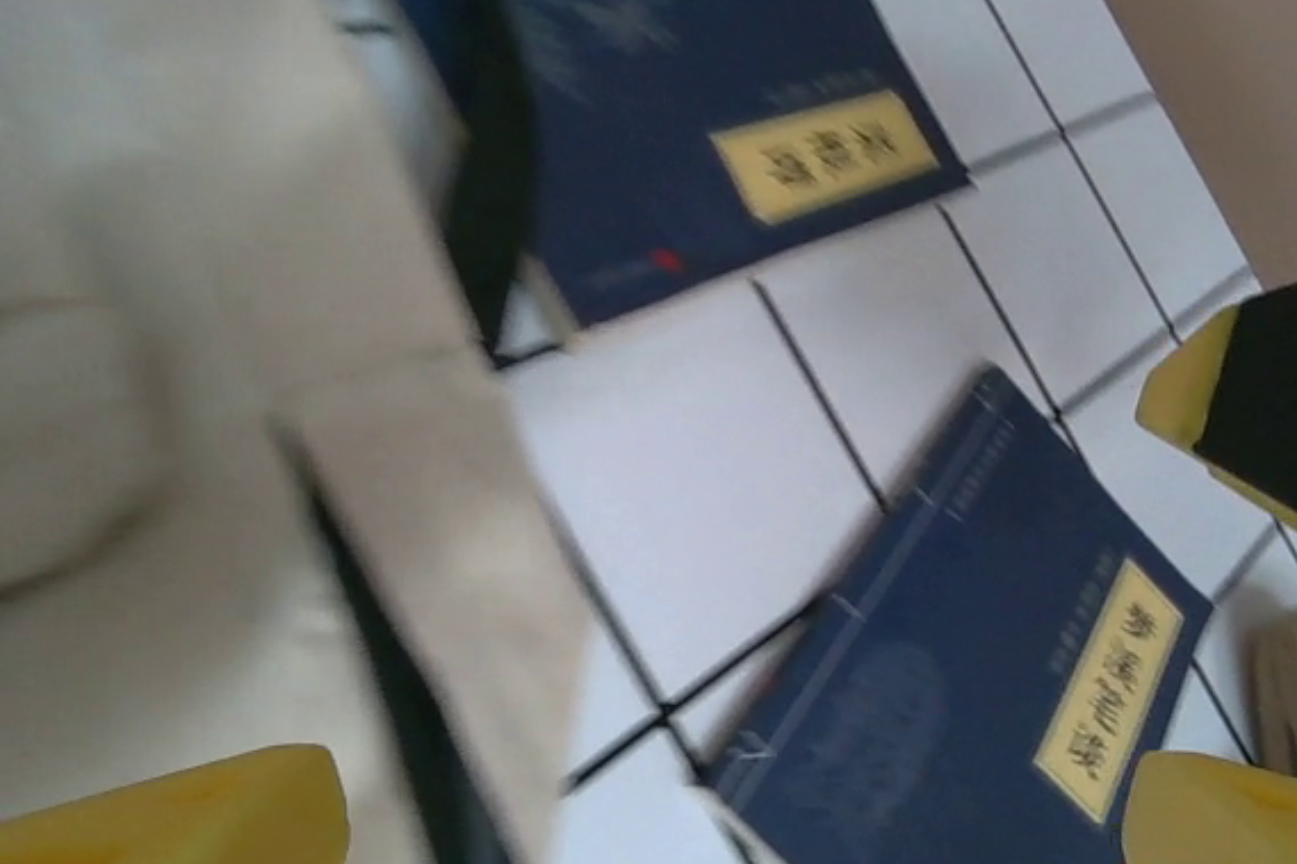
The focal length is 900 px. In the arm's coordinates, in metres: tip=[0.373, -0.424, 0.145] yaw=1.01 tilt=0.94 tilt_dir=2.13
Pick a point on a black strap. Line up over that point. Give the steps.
Black strap: at (491, 140)
Where the gripper would land: (467, 792)
Gap right in the picture ≈ -0.008 m, ignoring height (the point only appears right of the landing spot because of the viewpoint)
Gap up in the picture ≈ 0.161 m
Picture right, in the arm's axes = (cos(yaw), sin(yaw)) = (cos(1.01), sin(1.01)) = (0.532, 0.847)
Picture up, in the arm's axes = (-sin(yaw), cos(yaw)) = (-0.847, 0.532)
Move = gap right · picture right + gap up · picture up = -0.008 · (0.532, 0.847) + 0.161 · (-0.847, 0.532) = (-0.141, 0.079) m
New position = tip + move = (0.373, -0.424) + (-0.141, 0.079) = (0.232, -0.345) m
Length of the move = √((-0.141)² + 0.079²) = 0.162 m
Already lined up (within 0.02 m)? 0.162 ≥ 0.02, so no
